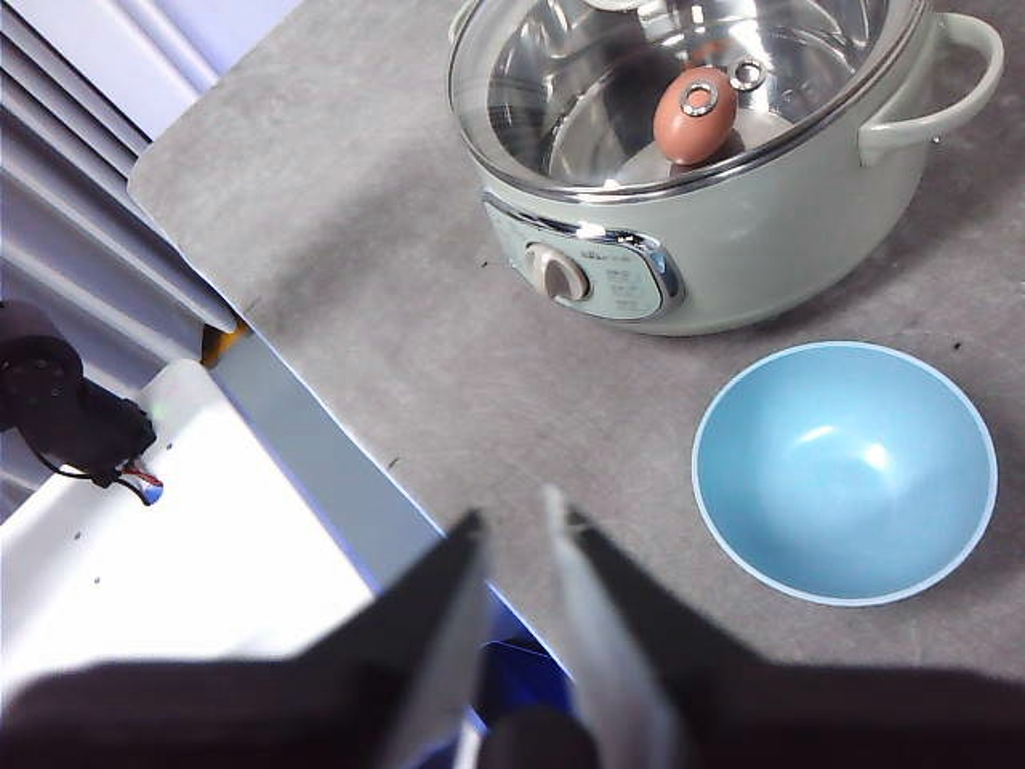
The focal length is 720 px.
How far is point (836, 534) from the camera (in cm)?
34.2
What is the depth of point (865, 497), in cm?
34.5
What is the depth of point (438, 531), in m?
0.433
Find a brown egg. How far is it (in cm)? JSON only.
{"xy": [695, 112], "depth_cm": 39.0}
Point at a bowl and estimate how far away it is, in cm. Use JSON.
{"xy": [844, 463], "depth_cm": 35.4}
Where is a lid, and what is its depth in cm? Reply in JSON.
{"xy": [556, 80], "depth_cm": 45.0}
